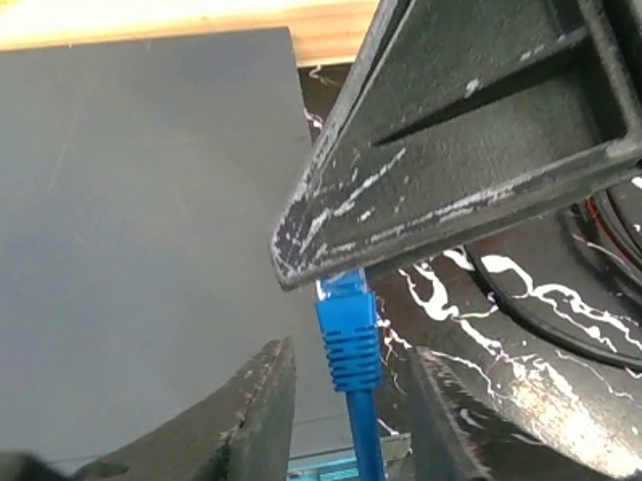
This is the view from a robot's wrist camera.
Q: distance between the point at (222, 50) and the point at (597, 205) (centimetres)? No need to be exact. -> 26
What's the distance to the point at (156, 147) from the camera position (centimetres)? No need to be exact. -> 37
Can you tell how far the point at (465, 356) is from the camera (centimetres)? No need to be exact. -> 34
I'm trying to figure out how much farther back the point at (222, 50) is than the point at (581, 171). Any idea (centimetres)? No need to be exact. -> 30
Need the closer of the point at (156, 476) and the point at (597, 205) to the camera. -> point at (156, 476)
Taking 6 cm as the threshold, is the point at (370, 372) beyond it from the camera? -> Yes.
